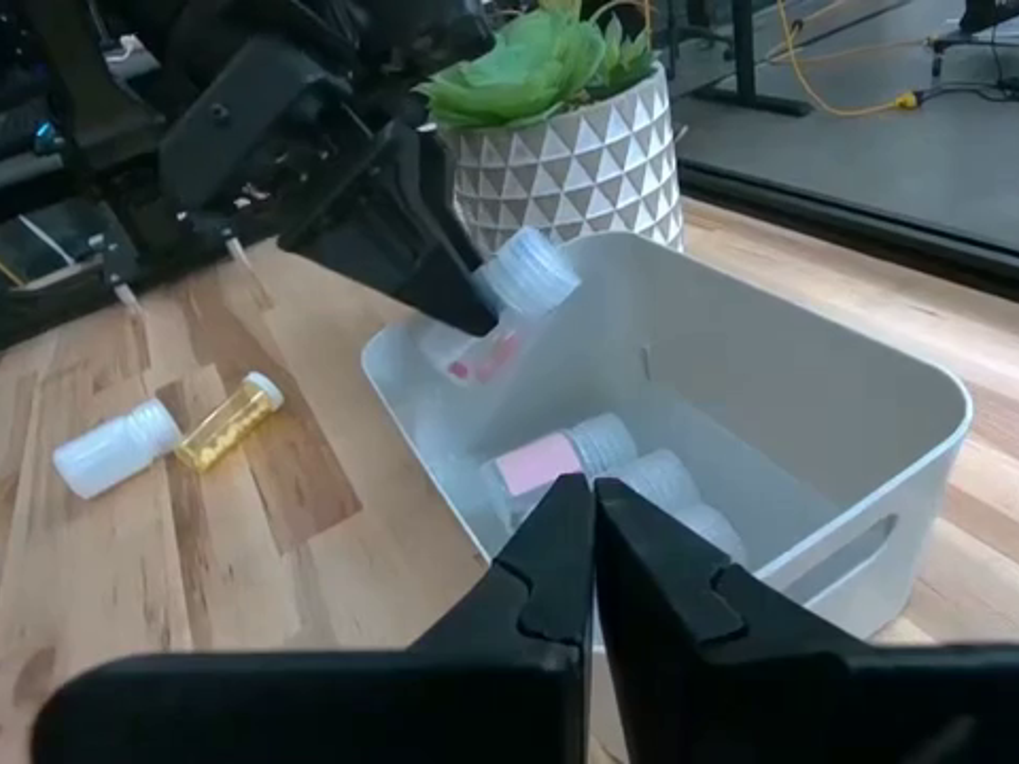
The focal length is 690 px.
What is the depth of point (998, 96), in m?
2.959
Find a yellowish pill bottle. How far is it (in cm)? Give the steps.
Position in the image: (255, 400)
Endpoints: (188, 463), (272, 382)
Span in pixels = √((272 − 188)² + (463 − 382)²) = 117 px
Real span ≈ 6.5 cm
Depth = focal length × real span / span in pixels = 690 × 6.5 / 117 = 38.3 cm
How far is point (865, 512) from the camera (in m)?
0.166
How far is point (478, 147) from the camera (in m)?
0.353
